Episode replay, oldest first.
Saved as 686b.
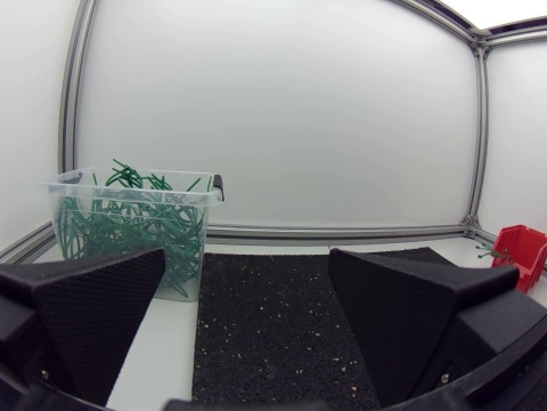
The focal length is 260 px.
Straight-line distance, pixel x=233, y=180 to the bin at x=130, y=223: 33.4 centimetres.
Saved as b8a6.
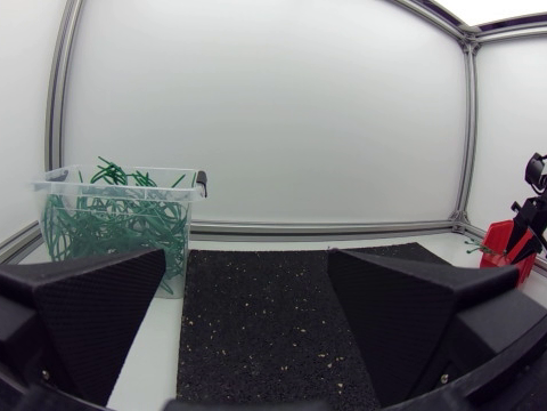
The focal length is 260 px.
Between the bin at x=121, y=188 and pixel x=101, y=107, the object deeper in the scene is pixel x=101, y=107.
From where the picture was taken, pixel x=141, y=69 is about 48.6 centimetres away.
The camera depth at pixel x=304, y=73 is 58.6 centimetres.
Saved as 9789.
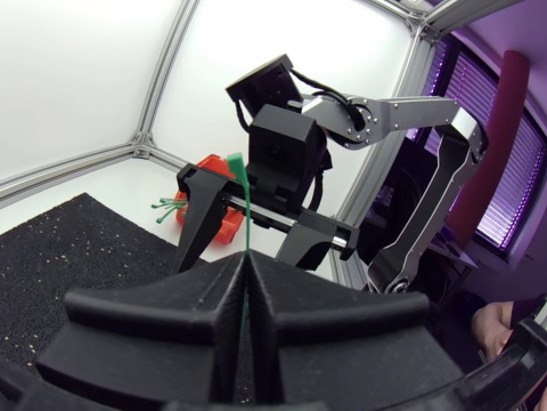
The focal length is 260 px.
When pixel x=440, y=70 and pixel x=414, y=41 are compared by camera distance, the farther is pixel x=440, y=70.
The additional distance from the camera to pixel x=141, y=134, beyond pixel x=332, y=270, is 9.9 centimetres.
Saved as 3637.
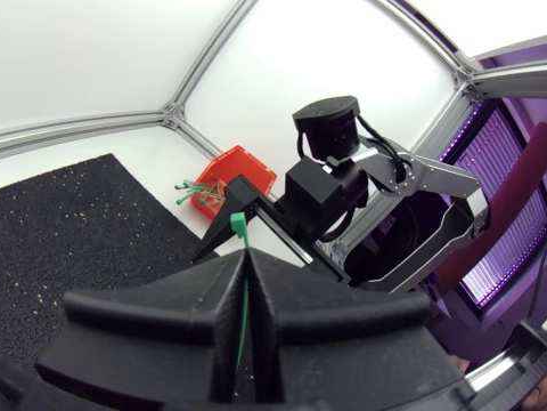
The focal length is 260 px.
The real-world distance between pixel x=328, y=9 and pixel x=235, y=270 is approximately 83.8 centimetres.
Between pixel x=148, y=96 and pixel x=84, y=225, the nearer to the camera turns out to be pixel x=84, y=225.
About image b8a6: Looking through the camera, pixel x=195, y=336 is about 27.3 centimetres away.
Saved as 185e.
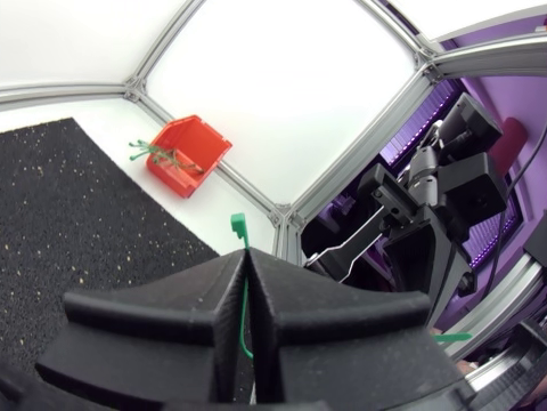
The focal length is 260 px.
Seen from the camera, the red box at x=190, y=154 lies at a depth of 71.3 centimetres.
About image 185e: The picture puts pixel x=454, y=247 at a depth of 16.1 centimetres.
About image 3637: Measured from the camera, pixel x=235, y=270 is 7.8 centimetres away.
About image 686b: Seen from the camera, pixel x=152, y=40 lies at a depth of 47.8 centimetres.
